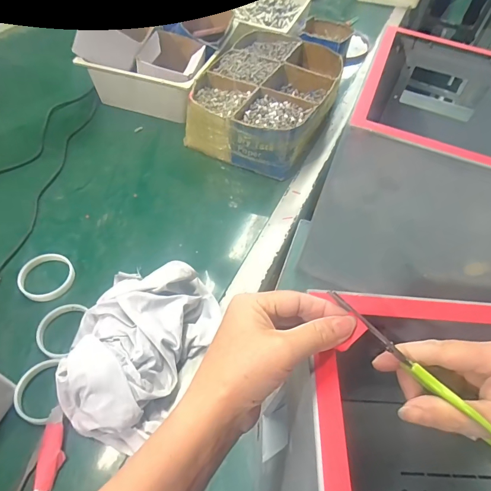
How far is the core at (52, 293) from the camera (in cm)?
60.9
